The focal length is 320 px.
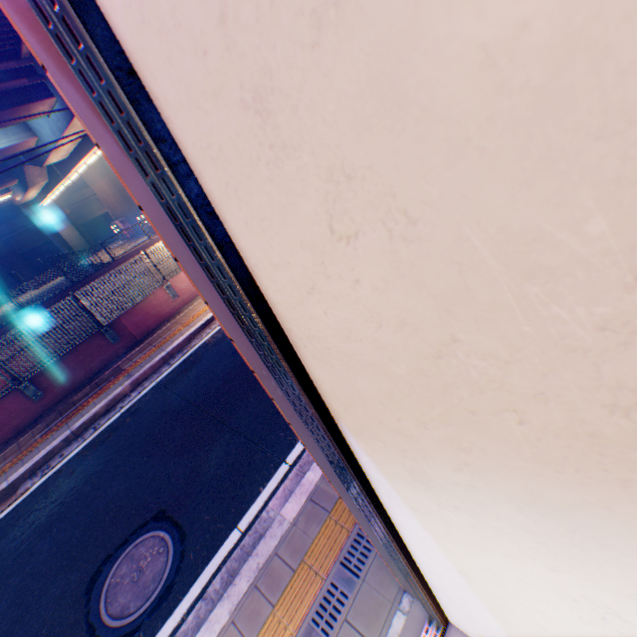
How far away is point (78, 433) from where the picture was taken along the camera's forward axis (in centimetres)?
758

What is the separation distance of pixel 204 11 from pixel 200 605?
202 inches

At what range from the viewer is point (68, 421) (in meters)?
8.00

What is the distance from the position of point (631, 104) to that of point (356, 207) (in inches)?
13.4

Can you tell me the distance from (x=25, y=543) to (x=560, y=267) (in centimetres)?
847

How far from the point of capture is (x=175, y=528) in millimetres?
4652

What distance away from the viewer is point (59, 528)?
18.2ft

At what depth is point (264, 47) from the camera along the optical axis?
468mm

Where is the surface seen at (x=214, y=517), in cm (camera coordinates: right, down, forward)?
(-149, 284, 455)

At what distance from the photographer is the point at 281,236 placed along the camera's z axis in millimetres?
728

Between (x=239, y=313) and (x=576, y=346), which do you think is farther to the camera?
(x=239, y=313)

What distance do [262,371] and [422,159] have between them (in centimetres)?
112

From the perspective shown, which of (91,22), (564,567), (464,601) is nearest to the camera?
(91,22)

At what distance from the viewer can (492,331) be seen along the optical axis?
55cm

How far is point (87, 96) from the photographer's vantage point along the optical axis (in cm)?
81

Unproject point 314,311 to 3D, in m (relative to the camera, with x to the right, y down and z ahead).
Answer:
(-0.01, -0.02, 0.85)

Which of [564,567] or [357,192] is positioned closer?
[357,192]

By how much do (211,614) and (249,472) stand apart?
5.44 feet

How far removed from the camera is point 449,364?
67 centimetres

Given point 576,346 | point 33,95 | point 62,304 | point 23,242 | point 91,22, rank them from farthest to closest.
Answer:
point 23,242 > point 33,95 > point 62,304 > point 91,22 > point 576,346

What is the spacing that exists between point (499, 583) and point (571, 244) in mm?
1623

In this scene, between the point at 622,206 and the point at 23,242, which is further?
the point at 23,242

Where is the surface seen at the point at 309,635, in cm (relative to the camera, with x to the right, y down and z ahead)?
(-9, 295, 296)
